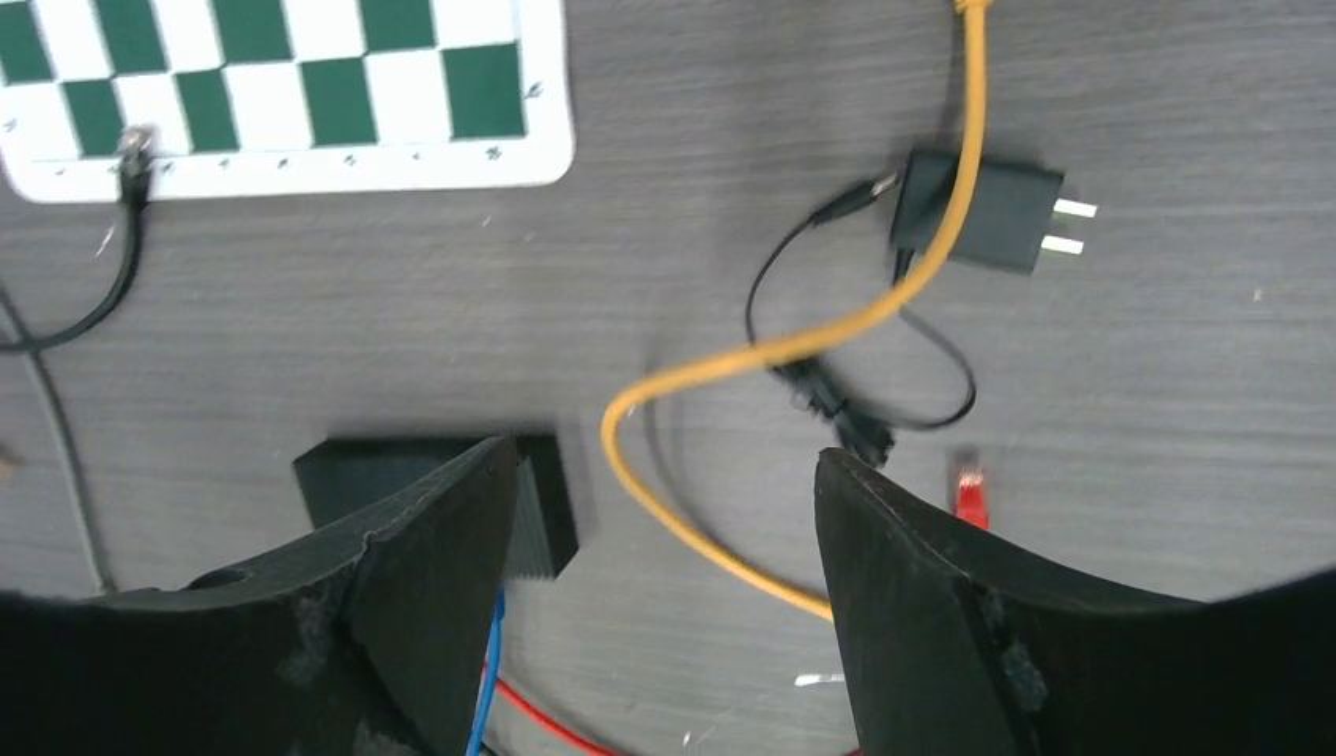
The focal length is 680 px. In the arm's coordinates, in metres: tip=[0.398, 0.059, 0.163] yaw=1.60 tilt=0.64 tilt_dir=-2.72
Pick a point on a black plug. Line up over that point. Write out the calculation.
Black plug: at (1004, 235)
Where the gripper would land: (762, 322)
Offset right in the image ≈ 0.084 m
Offset up in the image ≈ 0.041 m
Image right, in the arm's axes = (cos(yaw), sin(yaw)) = (cos(1.60), sin(1.60)) = (-0.029, 1.000)
Image up, in the arm's axes = (-sin(yaw), cos(yaw)) = (-1.000, -0.029)
Move = offset right × image right + offset up × image up = 0.084 × (-0.029, 1.000) + 0.041 × (-1.000, -0.029) = (-0.043, 0.083) m
Target = tip + move = (0.398, 0.059) + (-0.043, 0.083) = (0.355, 0.142) m
Distance to move = √((-0.043)² + 0.083²) = 0.093 m
Already lined up (within 0.02 m)? 0.093 ≥ 0.02, so no
